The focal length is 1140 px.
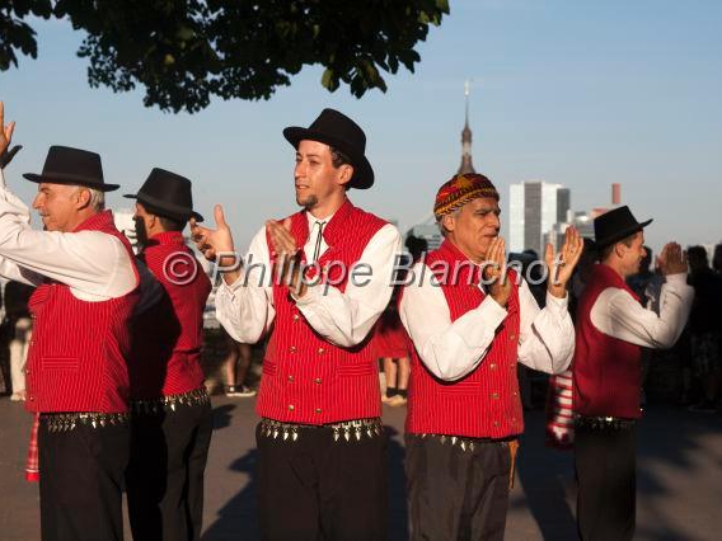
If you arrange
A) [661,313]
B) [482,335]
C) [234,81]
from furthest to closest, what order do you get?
[234,81] > [661,313] > [482,335]

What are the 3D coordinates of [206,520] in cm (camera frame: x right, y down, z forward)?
(-103, 167, 762)

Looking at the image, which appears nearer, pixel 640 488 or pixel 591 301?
pixel 591 301

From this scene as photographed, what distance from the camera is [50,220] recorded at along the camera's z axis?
16.9 ft

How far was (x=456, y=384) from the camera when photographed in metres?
4.52

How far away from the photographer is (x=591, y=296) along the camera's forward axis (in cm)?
590

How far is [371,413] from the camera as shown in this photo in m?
4.54

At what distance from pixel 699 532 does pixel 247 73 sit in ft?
40.7

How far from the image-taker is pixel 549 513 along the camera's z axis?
7.96 metres

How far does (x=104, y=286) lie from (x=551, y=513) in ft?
14.1

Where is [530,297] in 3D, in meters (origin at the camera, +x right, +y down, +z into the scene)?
(0.74, 0.12, 4.96)

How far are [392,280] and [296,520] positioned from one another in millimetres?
1014

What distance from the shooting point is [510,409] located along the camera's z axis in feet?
15.1

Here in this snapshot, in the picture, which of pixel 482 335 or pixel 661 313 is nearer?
pixel 482 335

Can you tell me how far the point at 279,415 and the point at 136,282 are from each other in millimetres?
959

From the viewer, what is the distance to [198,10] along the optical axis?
43.6 feet

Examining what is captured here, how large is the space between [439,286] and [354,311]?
1.40ft

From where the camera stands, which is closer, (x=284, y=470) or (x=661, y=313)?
(x=284, y=470)

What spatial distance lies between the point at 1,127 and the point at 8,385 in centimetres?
1097

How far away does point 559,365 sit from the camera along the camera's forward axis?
15.9 ft

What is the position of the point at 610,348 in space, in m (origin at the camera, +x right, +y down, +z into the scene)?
(1.26, 0.39, 5.77)

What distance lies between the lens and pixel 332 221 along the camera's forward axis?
15.4ft

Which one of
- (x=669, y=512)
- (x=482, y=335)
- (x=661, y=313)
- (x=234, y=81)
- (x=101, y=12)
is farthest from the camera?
(x=234, y=81)
